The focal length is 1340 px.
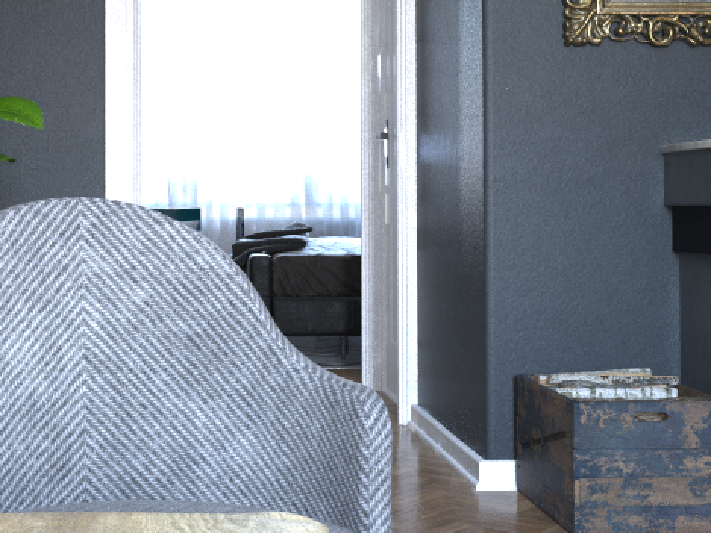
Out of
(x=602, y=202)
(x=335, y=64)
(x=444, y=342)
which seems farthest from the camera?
(x=335, y=64)

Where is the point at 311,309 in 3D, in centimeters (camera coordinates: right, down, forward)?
(-22, 21, 670)

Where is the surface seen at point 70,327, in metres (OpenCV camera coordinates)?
(-0.38, 0.08, 1.79)

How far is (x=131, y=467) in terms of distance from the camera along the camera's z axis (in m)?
1.81

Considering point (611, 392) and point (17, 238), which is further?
point (611, 392)

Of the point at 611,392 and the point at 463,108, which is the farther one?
the point at 463,108

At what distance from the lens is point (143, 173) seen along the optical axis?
9.31m

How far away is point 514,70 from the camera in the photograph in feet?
12.7

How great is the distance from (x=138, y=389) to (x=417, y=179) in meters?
3.21

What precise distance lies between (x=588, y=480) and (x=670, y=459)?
0.21 metres

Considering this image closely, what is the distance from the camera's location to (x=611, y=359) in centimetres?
394

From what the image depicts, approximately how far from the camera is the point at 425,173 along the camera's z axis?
4783 mm

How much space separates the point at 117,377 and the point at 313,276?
501 centimetres

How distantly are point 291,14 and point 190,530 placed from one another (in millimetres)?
8598

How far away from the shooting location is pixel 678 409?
3352 millimetres

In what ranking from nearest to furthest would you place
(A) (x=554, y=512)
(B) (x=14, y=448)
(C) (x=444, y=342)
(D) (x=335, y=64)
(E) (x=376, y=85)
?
(B) (x=14, y=448), (A) (x=554, y=512), (C) (x=444, y=342), (E) (x=376, y=85), (D) (x=335, y=64)

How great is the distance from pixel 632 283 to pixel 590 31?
2.40ft

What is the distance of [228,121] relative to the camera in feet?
30.8

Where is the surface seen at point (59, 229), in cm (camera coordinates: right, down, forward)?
(-40, -5, 180)

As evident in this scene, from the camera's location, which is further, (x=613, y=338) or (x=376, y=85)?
(x=376, y=85)

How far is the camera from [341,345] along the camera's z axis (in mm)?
7101

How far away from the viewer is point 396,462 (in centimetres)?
427

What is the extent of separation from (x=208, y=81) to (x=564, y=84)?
226 inches
